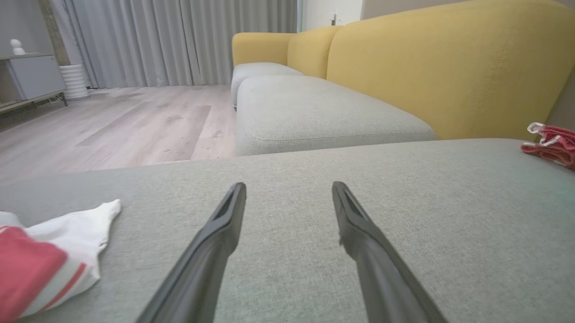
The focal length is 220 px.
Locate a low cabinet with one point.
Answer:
(31, 76)

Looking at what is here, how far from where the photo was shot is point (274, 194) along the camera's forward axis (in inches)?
9.31

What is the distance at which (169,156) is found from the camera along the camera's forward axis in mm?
1174

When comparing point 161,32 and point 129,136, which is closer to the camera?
point 129,136

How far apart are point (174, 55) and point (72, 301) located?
3.612 m

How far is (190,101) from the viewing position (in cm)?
234.0

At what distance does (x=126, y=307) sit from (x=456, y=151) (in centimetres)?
46.3

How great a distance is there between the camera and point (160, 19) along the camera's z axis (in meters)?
2.858

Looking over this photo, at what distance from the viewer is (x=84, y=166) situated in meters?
1.071

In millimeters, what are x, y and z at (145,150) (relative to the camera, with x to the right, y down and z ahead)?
(-807, -64, 1241)

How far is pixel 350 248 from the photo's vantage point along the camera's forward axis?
0.264 ft

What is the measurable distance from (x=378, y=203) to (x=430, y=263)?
0.072 metres

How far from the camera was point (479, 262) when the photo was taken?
0.522 feet

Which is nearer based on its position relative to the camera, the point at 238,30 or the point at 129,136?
the point at 129,136

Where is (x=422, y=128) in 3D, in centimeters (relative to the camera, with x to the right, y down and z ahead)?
(38.3, -9.4, 62.0)

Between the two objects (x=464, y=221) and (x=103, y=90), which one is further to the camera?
(x=103, y=90)

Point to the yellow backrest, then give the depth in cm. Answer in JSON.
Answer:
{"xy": [450, 72], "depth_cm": 62.7}

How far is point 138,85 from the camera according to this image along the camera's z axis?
3106mm

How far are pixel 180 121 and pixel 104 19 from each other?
232.2 cm
